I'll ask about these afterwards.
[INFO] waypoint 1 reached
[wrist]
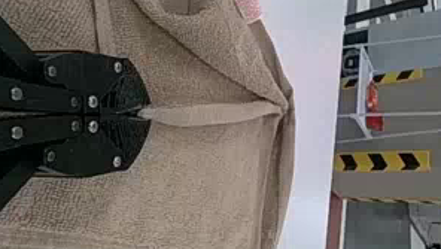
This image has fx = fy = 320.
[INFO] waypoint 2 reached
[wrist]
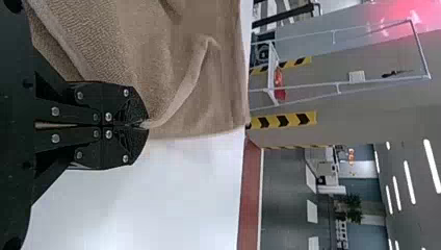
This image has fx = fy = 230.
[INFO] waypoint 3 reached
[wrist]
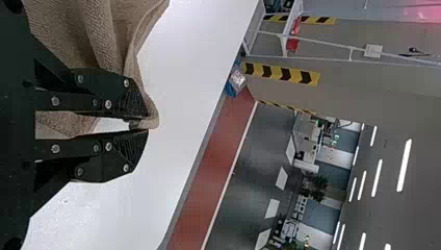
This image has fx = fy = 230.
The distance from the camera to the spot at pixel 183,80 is 14 inches.
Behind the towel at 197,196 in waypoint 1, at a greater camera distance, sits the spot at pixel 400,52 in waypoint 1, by 73 inches.
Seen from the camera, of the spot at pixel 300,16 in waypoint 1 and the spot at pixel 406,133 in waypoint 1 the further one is the spot at pixel 406,133 in waypoint 1.
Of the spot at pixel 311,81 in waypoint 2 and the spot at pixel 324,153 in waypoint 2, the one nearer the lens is the spot at pixel 311,81 in waypoint 2.
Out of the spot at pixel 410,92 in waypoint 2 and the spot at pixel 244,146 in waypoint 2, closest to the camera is the spot at pixel 410,92 in waypoint 2.
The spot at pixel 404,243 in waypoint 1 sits 196 inches from the camera.
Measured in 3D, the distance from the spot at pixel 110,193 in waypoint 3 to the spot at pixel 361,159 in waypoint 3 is 484 inches.
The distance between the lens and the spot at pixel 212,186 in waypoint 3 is 102 inches.
